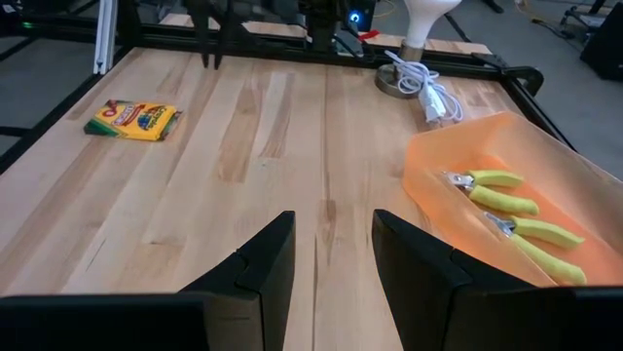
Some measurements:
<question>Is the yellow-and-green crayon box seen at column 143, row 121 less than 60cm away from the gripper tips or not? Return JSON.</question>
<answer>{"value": true}</answer>
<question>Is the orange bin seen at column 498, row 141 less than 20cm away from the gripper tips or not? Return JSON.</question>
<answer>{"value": false}</answer>
